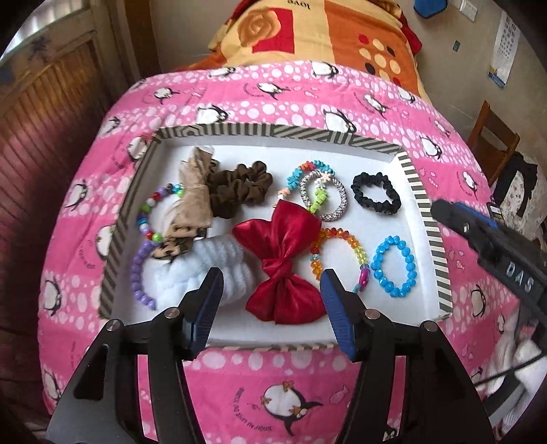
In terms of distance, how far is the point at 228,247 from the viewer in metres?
0.153

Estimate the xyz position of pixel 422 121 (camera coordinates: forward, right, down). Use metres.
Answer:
(0.308, 0.307, -0.208)

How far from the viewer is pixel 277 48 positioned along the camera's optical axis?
31.3cm

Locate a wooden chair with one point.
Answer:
[492,137]

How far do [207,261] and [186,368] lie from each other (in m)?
0.104

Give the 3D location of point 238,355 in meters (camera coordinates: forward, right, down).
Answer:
(0.151, -0.027, 0.111)

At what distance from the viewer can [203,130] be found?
9.00 inches

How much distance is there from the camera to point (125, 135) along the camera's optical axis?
0.242 metres

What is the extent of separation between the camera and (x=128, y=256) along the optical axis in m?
0.171

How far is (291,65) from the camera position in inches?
12.06

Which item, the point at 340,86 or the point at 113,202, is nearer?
the point at 113,202

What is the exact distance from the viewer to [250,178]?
207 millimetres

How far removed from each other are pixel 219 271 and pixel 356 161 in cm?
23.1

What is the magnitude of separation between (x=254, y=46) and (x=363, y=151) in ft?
1.044

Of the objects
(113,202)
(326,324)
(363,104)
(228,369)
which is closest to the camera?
(228,369)

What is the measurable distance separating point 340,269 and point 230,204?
120mm

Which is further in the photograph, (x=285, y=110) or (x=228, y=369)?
(x=285, y=110)

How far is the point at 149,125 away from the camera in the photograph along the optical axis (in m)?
0.253
